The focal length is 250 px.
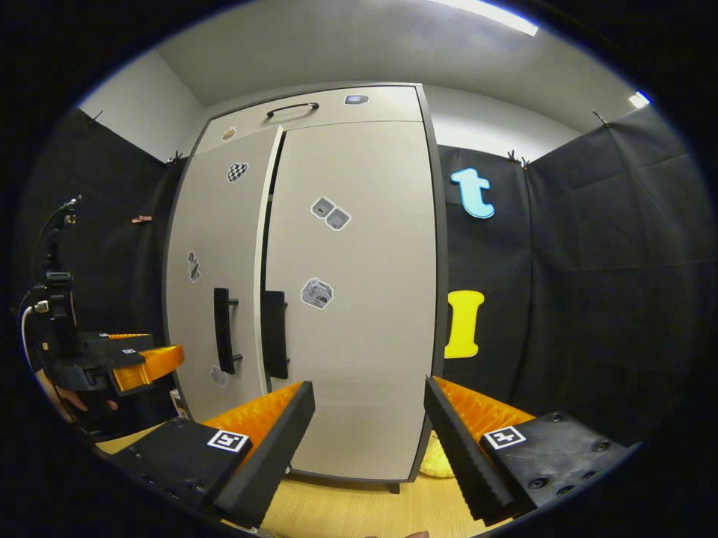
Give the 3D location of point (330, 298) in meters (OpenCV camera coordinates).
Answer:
(-0.039, 0.045, 0.316)

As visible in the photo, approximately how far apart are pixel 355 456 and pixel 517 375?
99.5 cm

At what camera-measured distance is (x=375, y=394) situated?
0.306m

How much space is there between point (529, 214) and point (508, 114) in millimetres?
1284

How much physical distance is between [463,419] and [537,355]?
109.6 centimetres

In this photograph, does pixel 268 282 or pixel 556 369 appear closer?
pixel 268 282

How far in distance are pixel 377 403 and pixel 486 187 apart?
1095 mm

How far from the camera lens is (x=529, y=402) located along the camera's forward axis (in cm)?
73.8

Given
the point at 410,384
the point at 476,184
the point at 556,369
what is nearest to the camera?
the point at 410,384

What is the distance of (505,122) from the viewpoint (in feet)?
4.083

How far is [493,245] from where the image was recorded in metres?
0.932

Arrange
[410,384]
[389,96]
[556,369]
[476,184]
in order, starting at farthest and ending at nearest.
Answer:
[476,184], [556,369], [389,96], [410,384]

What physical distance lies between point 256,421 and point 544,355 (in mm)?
1141

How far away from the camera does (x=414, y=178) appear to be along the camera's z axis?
0.331m

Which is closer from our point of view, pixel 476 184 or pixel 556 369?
pixel 556 369

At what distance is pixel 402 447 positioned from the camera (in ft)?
0.988

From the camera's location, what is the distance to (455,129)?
3.664 ft

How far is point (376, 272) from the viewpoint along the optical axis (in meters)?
0.319

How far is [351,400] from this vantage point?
30.6 centimetres

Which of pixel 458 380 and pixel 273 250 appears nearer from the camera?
pixel 273 250

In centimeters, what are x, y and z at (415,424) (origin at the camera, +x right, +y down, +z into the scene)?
(9.0, 28.3, 30.2)

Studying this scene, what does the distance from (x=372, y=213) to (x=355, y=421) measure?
1.186ft

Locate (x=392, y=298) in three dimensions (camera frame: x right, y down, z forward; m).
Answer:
(0.045, 0.045, 0.315)
